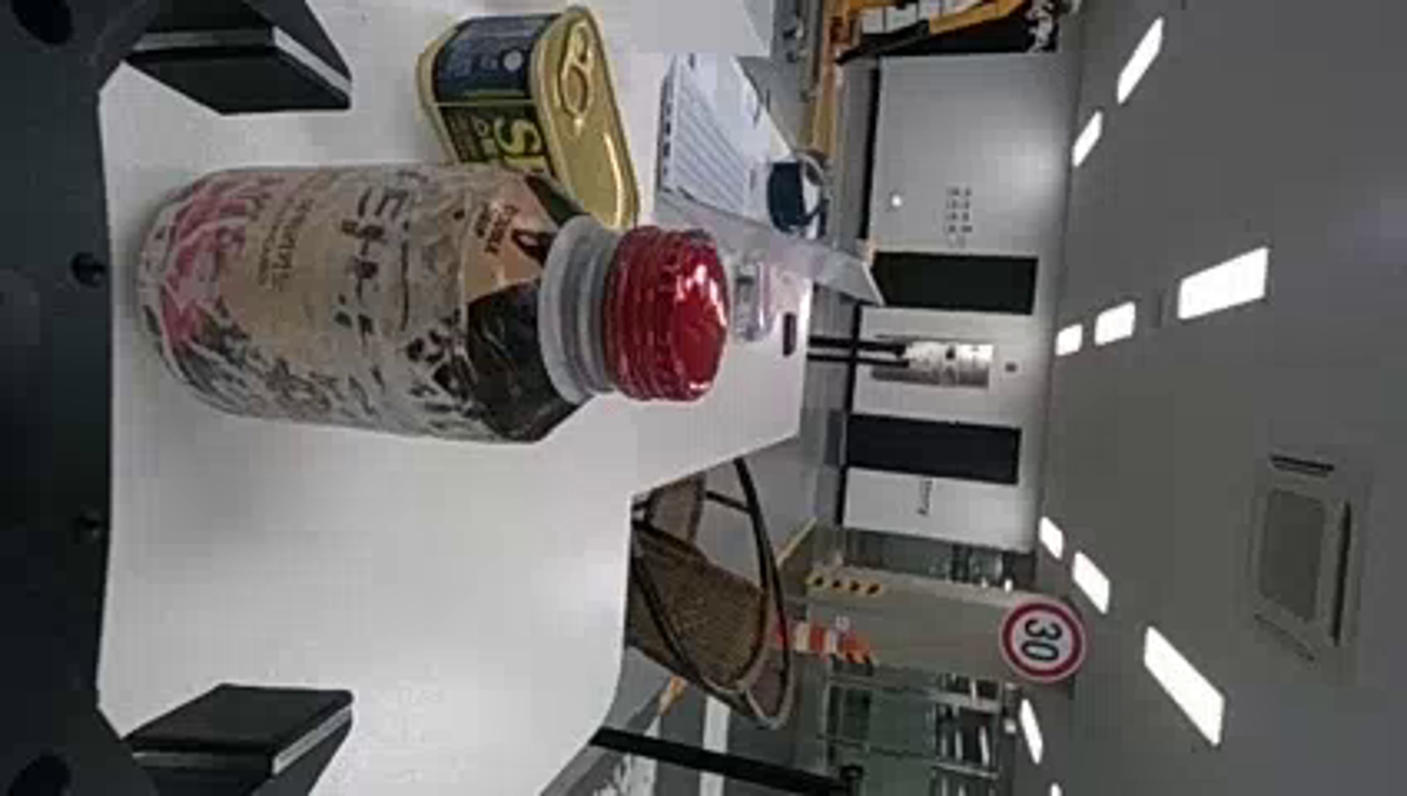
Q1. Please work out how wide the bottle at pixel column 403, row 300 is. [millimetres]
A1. 58 millimetres

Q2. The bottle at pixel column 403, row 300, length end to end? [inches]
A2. 5.2 inches

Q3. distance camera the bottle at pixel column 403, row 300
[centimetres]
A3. 14.3 centimetres

